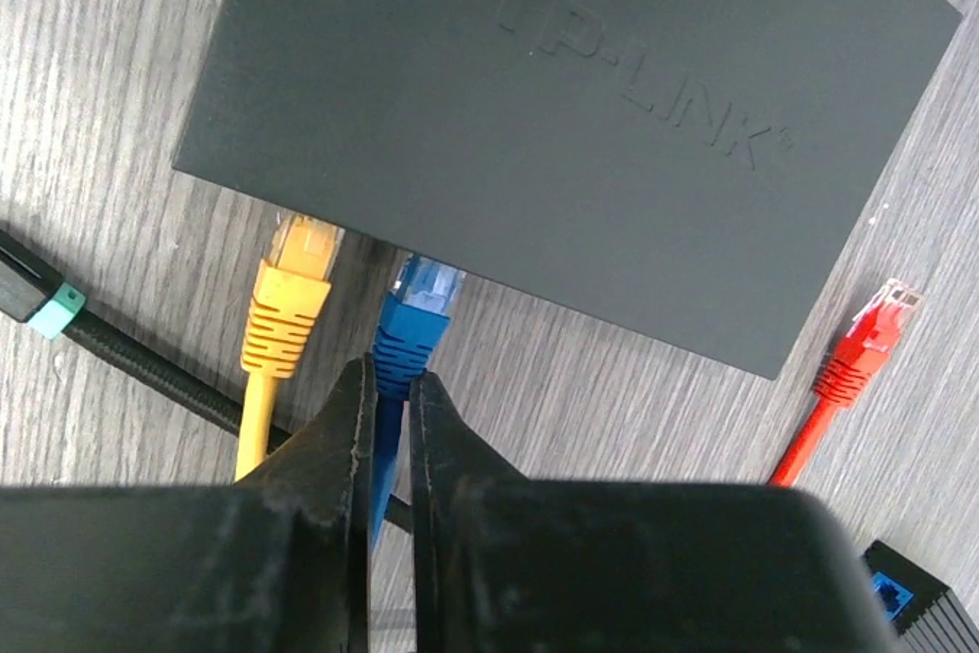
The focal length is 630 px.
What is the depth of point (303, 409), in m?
0.150
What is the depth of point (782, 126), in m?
0.143
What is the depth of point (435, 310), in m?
0.136
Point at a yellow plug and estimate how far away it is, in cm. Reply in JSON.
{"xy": [291, 277], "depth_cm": 12.1}
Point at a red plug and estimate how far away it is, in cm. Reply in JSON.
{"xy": [868, 342], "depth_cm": 19.8}
